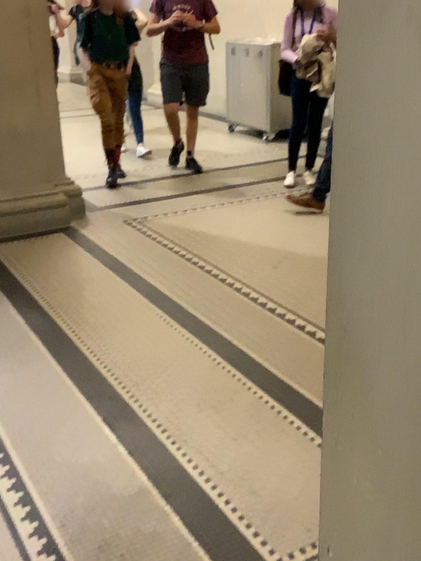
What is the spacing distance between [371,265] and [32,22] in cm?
410

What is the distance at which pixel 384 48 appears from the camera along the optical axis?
87 cm

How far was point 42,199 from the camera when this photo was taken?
4.82m

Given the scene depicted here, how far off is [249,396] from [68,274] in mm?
1682

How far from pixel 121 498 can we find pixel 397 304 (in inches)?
59.4

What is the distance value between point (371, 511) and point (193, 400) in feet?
5.45

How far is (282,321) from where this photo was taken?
11.0ft

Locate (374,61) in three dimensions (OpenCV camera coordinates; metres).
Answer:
(0.21, -0.28, 0.89)

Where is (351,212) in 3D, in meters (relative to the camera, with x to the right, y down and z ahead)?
(0.20, -0.10, 0.99)

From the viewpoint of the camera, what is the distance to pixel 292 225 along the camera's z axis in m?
4.72

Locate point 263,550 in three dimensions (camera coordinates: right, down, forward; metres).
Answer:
(0.15, 0.75, 1.98)

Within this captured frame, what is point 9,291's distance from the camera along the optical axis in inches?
151

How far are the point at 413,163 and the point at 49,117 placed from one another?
4.20 metres

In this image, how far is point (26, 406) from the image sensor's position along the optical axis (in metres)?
2.72

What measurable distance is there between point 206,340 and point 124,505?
3.71 ft

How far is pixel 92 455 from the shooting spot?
2.41m

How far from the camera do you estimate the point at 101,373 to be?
2.94 m

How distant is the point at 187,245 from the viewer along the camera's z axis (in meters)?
4.42
